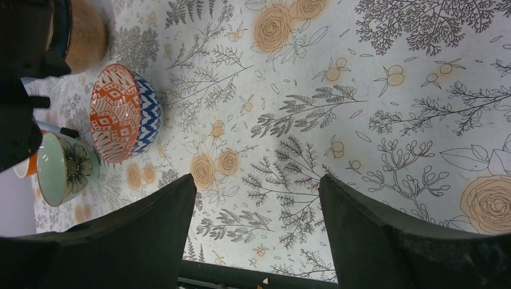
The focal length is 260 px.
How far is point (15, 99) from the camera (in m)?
0.172
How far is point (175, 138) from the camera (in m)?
0.330
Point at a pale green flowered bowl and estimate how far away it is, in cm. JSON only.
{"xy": [68, 165], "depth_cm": 37.8}
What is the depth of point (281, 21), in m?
0.240
